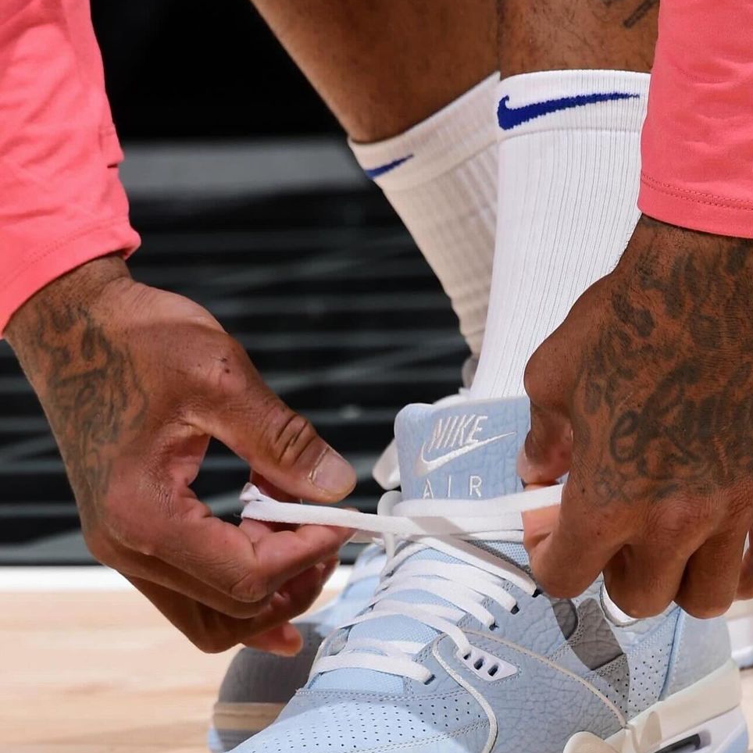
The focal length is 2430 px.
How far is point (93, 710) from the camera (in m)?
1.432
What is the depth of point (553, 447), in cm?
104.3
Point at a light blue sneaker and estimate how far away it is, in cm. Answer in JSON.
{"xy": [465, 691], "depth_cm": 111.3}
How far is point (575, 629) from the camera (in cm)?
114.6
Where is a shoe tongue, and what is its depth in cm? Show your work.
Location: (441, 474)
Edges: (359, 689), (487, 401)
Span in the image = sqrt((487 - 359)**2 + (689 - 401)**2) = 315 px
Actual span ~ 14.8 cm
Depth = focal length * actual span / span in the image = 2430 * 14.8 / 315 = 114.2 cm
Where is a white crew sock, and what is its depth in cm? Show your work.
Location: (557, 205)
Edges: (504, 395), (595, 69)
Span in the image = sqrt((595 - 504)**2 + (395 - 69)**2) = 338 px
Actual span ~ 16.3 cm
Depth = focal length * actual span / span in the image = 2430 * 16.3 / 338 = 117.2 cm
